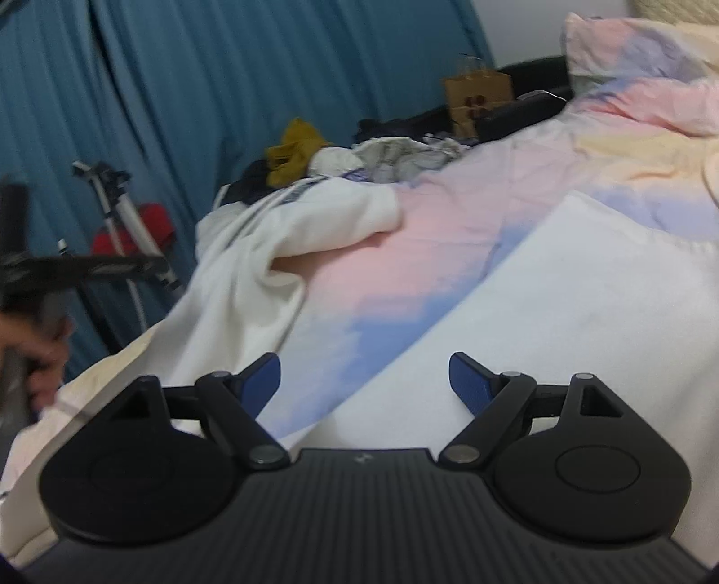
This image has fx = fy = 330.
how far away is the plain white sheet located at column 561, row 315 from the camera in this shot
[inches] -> Around 7.9 inches.
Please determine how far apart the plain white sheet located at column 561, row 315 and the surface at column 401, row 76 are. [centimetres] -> Somewhere around 153.9 centimetres.
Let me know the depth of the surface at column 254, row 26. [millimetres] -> Somewhere near 1090 millimetres.
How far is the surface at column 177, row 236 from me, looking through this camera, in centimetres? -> It's roughly 131.4 centimetres from the lens.
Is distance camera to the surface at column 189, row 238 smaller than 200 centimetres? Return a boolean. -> true
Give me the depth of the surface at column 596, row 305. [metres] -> 0.194 metres or so.
